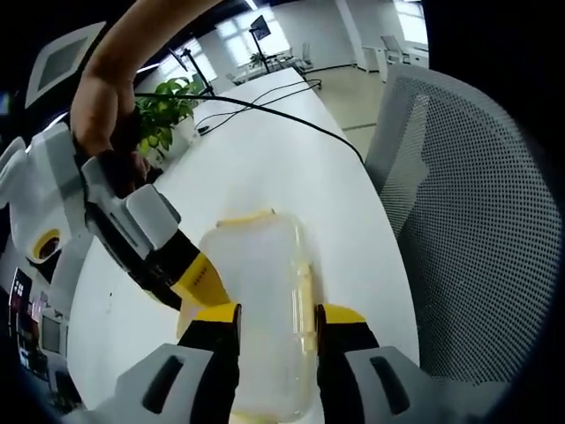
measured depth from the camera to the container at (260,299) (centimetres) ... 19.6
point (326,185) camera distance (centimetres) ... 26.7
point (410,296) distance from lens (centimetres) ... 14.2
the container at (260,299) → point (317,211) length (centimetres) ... 13.2
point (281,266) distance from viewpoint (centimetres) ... 21.3
